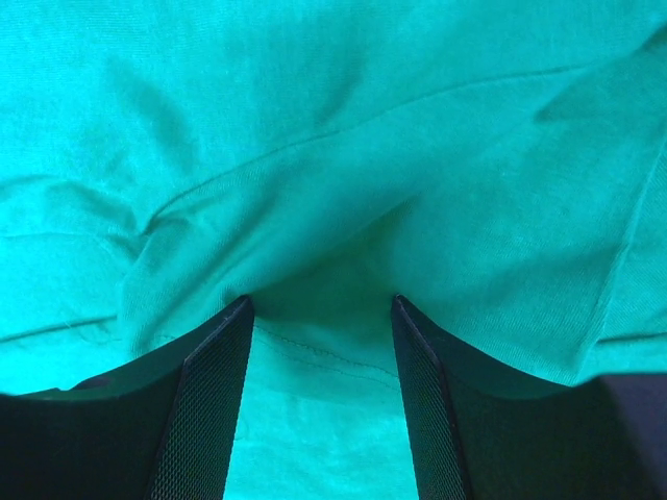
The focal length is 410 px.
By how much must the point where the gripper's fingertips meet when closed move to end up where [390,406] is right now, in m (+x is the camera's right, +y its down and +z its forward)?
(0.028, 0.044, 0.018)

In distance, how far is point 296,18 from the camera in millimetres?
109

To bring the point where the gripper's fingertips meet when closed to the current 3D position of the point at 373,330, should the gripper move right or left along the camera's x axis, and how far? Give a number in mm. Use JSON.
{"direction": "right", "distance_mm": 20}

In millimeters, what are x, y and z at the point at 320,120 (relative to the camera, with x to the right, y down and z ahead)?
(-5, -39, 122)

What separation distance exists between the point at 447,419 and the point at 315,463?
0.431ft

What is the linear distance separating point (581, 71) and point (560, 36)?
0.01m

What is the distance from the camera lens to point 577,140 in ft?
0.38

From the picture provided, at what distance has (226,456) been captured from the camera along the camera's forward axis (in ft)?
0.37

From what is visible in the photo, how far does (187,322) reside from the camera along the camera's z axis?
16.0 centimetres

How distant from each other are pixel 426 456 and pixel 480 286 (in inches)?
2.37

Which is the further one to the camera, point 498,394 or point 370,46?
point 370,46

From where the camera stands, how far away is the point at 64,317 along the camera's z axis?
172 mm

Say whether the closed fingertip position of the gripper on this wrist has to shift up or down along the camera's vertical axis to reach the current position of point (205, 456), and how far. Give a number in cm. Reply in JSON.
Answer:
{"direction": "down", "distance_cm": 2.9}

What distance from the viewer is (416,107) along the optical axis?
11.5cm

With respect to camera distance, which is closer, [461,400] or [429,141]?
[461,400]

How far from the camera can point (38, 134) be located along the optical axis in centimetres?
13.3

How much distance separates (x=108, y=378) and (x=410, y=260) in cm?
9.3

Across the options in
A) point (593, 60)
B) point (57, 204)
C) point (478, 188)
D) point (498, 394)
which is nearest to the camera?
point (498, 394)

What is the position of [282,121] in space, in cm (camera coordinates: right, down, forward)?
(-1.6, -3.9, 12.3)

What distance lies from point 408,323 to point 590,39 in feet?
0.29

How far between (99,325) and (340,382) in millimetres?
104

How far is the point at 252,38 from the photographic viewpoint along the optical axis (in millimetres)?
113

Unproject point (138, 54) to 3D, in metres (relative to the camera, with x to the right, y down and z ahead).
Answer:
(-0.059, -0.059, 0.121)

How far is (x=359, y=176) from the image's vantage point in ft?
0.41

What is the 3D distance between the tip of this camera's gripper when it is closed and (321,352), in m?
0.02

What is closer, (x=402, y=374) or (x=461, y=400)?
(x=461, y=400)

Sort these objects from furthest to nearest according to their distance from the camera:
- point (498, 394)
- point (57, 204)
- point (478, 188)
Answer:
1. point (57, 204)
2. point (478, 188)
3. point (498, 394)
